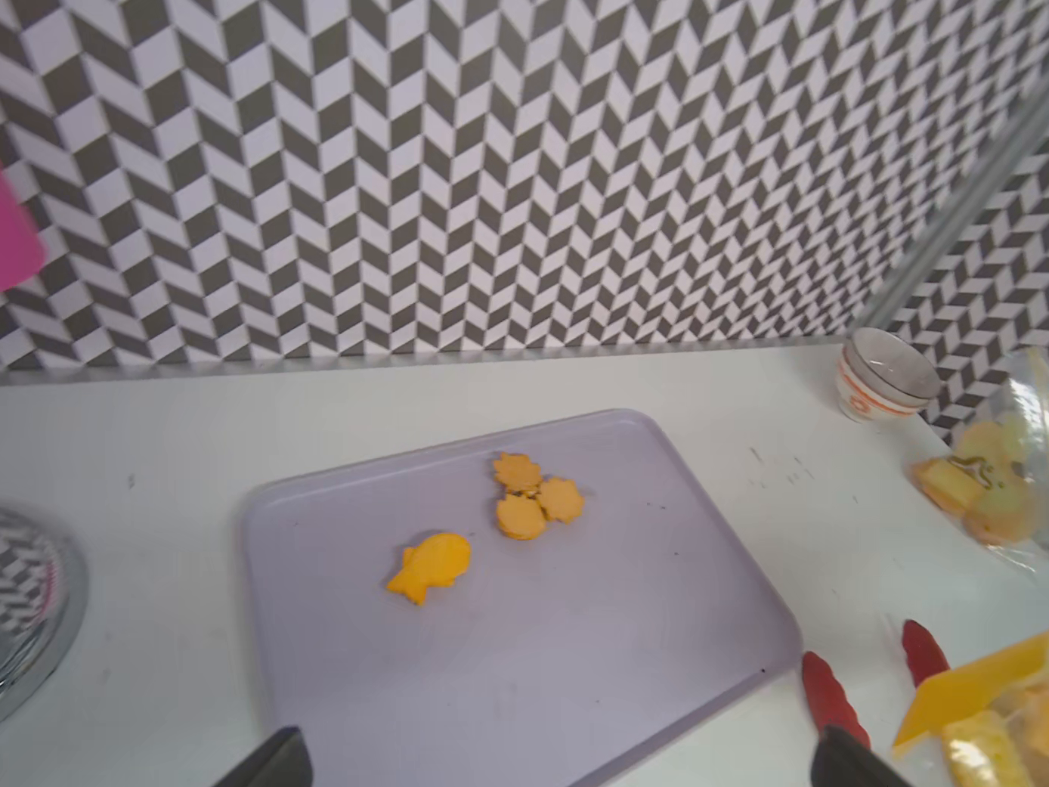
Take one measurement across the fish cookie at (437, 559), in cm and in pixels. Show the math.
Real size ~ 6.5 cm
Opposite edges: (391, 591), (467, 540)
Apparent size = sqrt((467 - 391)**2 + (591 - 540)**2) = 92 px
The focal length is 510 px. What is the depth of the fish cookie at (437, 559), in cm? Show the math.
Depth = focal length * real size / apparent size = 510 * 6.5 / 92 = 36.0 cm
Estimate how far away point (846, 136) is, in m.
0.549
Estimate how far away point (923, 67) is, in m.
0.521
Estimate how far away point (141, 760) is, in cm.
27.6
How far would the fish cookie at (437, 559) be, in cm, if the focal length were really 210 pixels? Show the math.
Depth = focal length * real size / apparent size = 210 * 6.5 / 92 = 14.8 cm
